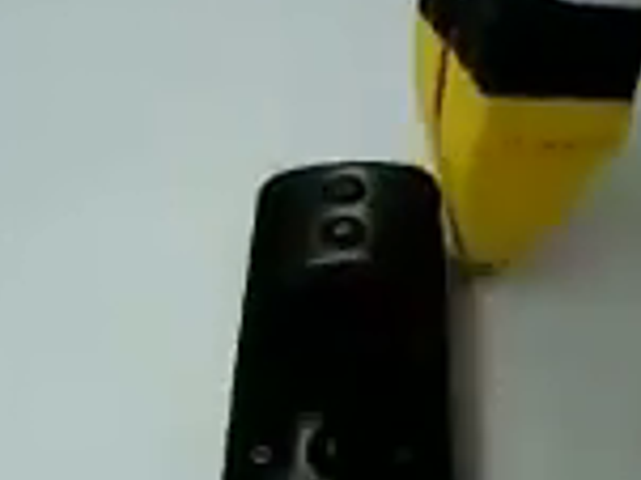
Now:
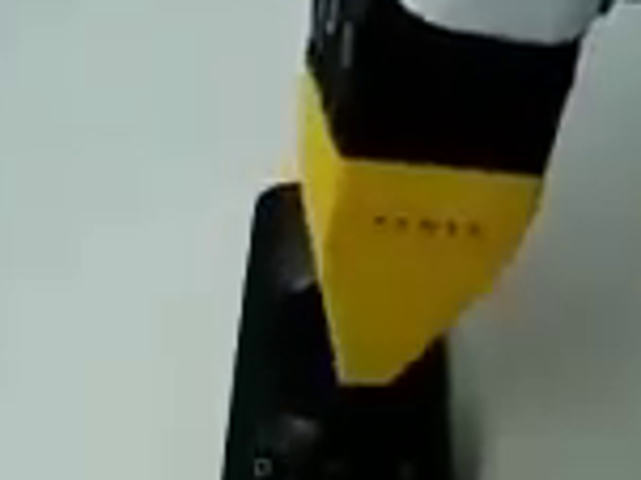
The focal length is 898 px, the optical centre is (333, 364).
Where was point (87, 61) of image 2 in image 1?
[84, 45]
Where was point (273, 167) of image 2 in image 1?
[279, 156]
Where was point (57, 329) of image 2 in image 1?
[53, 312]
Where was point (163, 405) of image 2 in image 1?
[159, 388]
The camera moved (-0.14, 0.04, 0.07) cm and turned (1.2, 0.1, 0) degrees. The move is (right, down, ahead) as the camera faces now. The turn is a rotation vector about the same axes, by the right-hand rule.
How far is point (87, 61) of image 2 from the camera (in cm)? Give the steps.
Match in image 1: (84, 45)
Lens distortion: too large to triangulate
Estimated depth ≈ 23.2 cm
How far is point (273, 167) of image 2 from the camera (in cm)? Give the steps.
Match in image 1: (279, 156)
Lens distortion: small
Without the rotation = (279, 156) rotated by (-1.2, -0.1, 0) degrees = (278, 176)
Shift in y = 176 - 167 = 9 px, too small to triangulate
Estimated depth ≈ 20.5 cm
